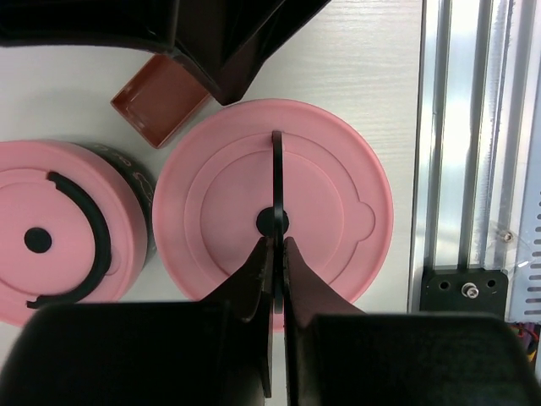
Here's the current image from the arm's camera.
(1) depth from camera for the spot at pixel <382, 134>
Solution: 26.2 cm or so.
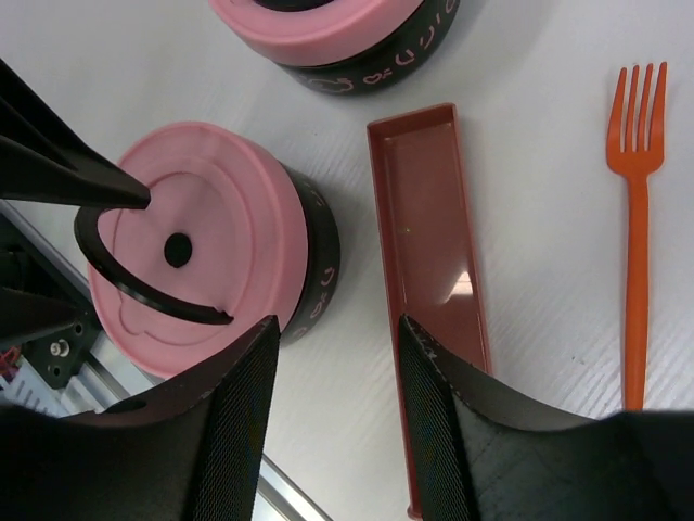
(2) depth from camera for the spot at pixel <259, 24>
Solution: 18.9 cm or so.
